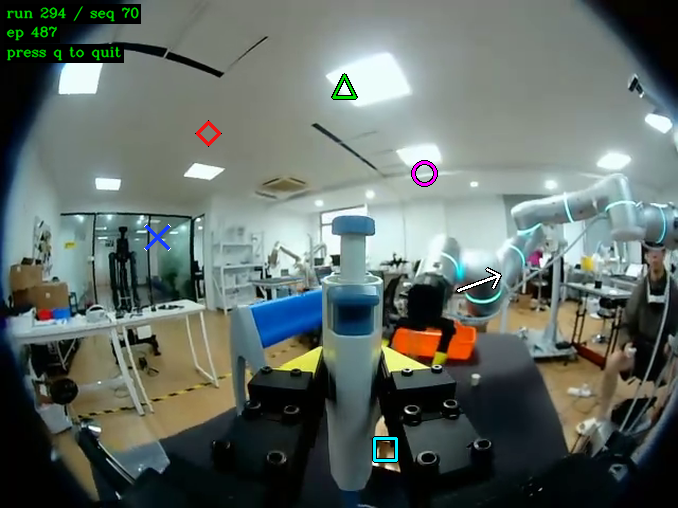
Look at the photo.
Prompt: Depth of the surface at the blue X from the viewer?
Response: The surface at the blue X sits about 3.94 m away.

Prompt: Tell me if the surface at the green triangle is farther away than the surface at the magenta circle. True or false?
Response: false

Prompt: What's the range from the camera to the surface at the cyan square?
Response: I'd say 0.27 m.

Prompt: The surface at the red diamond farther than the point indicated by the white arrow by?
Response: 1.51 m behind.

